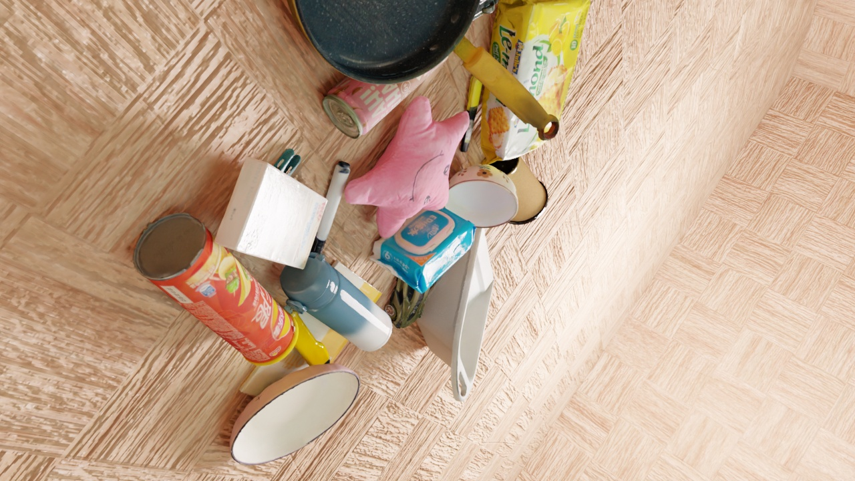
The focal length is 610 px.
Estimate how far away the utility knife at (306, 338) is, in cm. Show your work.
Opposite edges: (284, 307), (329, 363)
Real size across the line of sight ≈ 9.4 cm
Size in pixels = sqrt((329 - 284)^2 + (363 - 307)^2) = 72 px
Depth = focal length * real size / size in pixels = 610 * 9.4 / 72 = 79.6 cm
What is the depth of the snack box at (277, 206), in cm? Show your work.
Opposite edges: (229, 199), (317, 229)
Real size across the line of sight ≈ 9.4 cm
Size in pixels = sqrt((317 - 229)^2 + (229 - 199)^2) = 93 px
Depth = focal length * real size / size in pixels = 610 * 9.4 / 93 = 61.7 cm
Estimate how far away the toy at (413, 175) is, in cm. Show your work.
Opposite edges: (468, 113), (377, 230)
Real size across the line of sight ≈ 18.8 cm
Size in pixels = sqrt((468 - 377)^2 + (230 - 113)^2) = 148 px
Depth = focal length * real size / size in pixels = 610 * 18.8 / 148 = 77.5 cm
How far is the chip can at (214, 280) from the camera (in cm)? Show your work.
Opposite edges: (145, 228), (293, 347)
Real size across the line of sight ≈ 19.4 cm
Size in pixels = sqrt((293 - 145)^2 + (347 - 228)^2) = 190 px
Depth = focal length * real size / size in pixels = 610 * 19.4 / 190 = 62.3 cm
